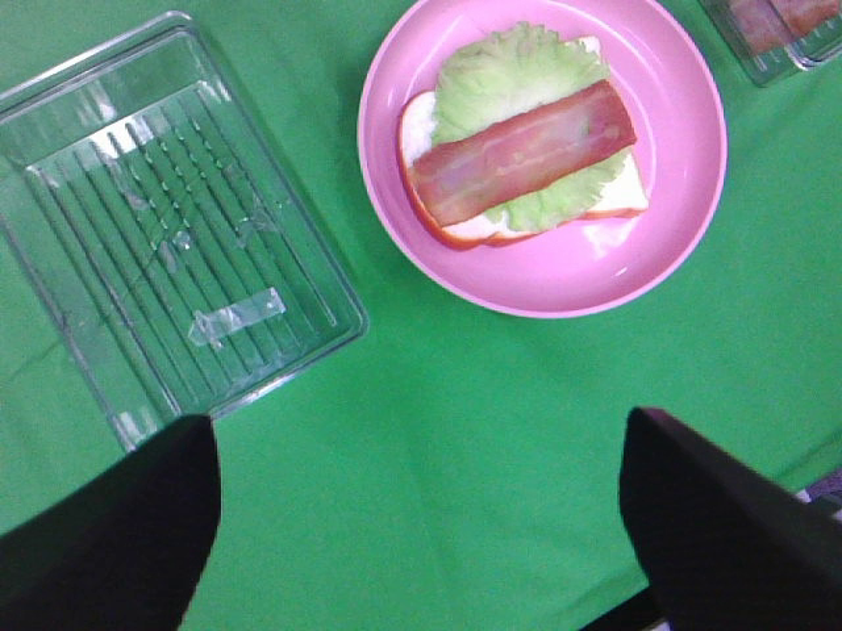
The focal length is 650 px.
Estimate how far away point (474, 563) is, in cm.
37.0
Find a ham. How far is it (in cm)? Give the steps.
Position in the image: (509, 161)
Opposite edges: (418, 196), (625, 111)
Span in pixels = sqrt((625 - 418)^2 + (196 - 111)^2) = 224 px
Actual span: about 12.7 cm
Depth = focal length * actual span / span in pixels = 650 * 12.7 / 224 = 36.9 cm
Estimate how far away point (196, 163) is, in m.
0.378
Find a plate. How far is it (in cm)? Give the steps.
Position in the image: (583, 268)
Opposite edges: (359, 159), (725, 159)
Span in pixels = 725 - 359 = 366 px
Actual span: about 20.9 cm
Depth = focal length * actual span / span in pixels = 650 * 20.9 / 366 = 37.1 cm
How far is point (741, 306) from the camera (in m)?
0.398
